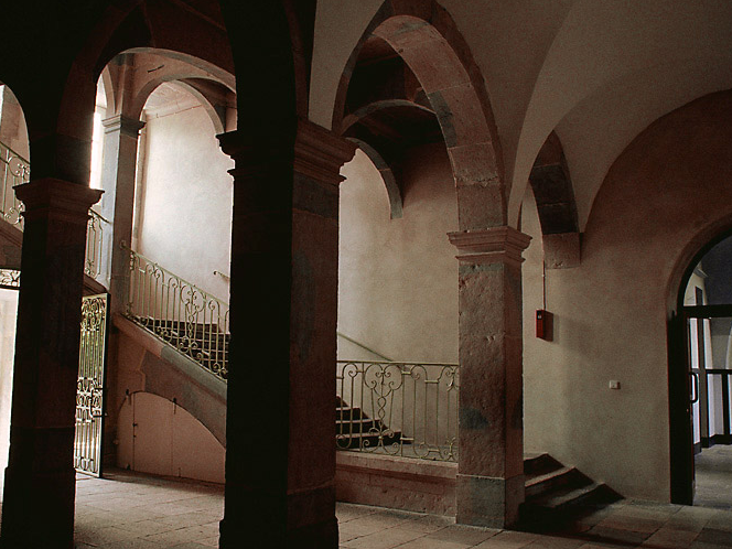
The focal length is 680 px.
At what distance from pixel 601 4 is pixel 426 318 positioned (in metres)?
4.63

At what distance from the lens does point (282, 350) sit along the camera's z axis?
353cm

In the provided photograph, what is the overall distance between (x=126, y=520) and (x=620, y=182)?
20.6 feet

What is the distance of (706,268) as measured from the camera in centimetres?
917

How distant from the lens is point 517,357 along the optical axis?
245 inches

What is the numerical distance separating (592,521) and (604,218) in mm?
3465

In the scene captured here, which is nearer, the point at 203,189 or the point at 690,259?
the point at 690,259

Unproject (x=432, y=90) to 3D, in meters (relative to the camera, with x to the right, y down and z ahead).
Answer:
(0.57, -1.58, 5.85)

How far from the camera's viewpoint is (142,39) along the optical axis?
6600 millimetres

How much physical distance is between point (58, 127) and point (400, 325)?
544 centimetres

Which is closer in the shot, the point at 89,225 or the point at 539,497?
the point at 539,497

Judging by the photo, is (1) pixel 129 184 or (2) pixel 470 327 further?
(1) pixel 129 184

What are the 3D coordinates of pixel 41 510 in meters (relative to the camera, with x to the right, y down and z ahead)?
(-2.25, 1.64, 4.67)

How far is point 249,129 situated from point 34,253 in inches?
91.5

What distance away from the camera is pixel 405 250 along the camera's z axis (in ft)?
30.7

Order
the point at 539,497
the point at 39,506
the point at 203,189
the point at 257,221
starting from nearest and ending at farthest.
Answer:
1. the point at 257,221
2. the point at 39,506
3. the point at 539,497
4. the point at 203,189

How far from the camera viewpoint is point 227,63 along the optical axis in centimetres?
728

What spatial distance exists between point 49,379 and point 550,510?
444cm

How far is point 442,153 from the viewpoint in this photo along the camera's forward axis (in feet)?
30.1

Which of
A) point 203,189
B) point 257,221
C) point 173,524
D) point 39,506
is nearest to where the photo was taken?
point 257,221

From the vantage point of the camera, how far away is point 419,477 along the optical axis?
21.0 feet

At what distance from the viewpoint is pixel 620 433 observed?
7645mm

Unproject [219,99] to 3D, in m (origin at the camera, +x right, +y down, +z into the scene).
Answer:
(-2.03, -2.43, 9.42)
